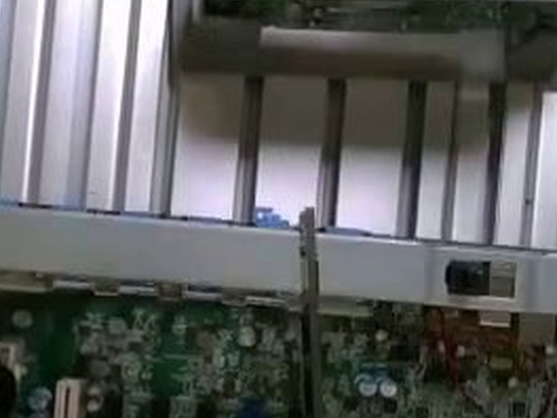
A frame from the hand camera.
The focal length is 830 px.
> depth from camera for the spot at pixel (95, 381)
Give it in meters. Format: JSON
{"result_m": 0.365}
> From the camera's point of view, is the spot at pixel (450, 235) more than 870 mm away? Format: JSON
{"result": false}
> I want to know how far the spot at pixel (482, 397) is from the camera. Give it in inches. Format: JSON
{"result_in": 15.1}
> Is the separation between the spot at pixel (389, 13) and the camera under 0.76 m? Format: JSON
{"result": true}
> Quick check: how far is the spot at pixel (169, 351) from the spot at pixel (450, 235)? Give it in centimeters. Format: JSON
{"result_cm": 14.8}
